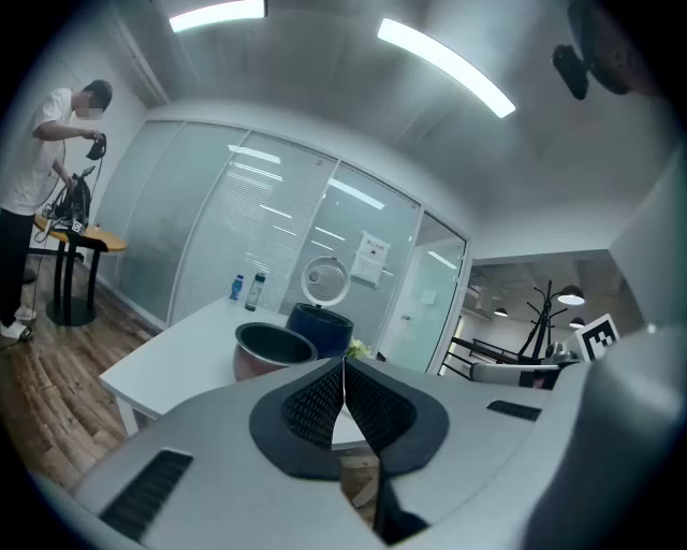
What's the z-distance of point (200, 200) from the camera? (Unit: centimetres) 123.7 cm
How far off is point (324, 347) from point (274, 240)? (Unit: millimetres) 1188 mm
